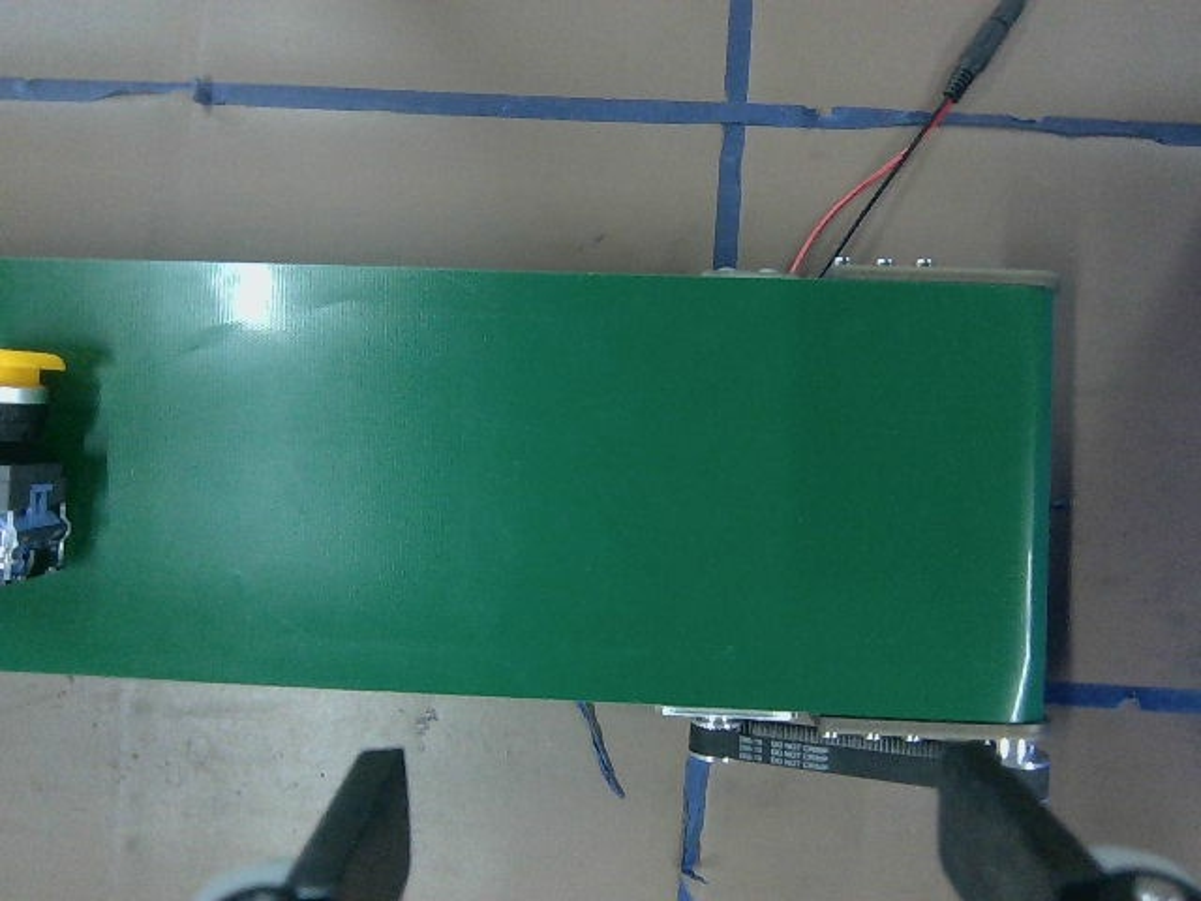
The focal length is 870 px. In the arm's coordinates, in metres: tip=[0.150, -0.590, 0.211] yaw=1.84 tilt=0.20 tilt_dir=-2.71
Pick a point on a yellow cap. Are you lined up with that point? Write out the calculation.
Yellow cap: at (23, 366)
Spot straight below the gripper: (656, 652)
Error right in the image ~ -0.218 m
Error up in the image ~ 0.105 m
Image right, in the arm's axes = (cos(yaw), sin(yaw)) = (cos(1.84), sin(1.84)) = (-0.266, 0.964)
Image up, in the arm's axes = (-sin(yaw), cos(yaw)) = (-0.964, -0.266)
Move = error right * image right + error up * image up = -0.218 * (-0.266, 0.964) + 0.105 * (-0.964, -0.266) = (-0.043, -0.238) m
Goal = tip + move = (0.150, -0.590) + (-0.043, -0.238) = (0.107, -0.828) m
Length of the move = sqrt((-0.043)**2 + (-0.238)**2) = 0.242 m
Lined up (within 0.02 m)? 0.242 >= 0.02, so no
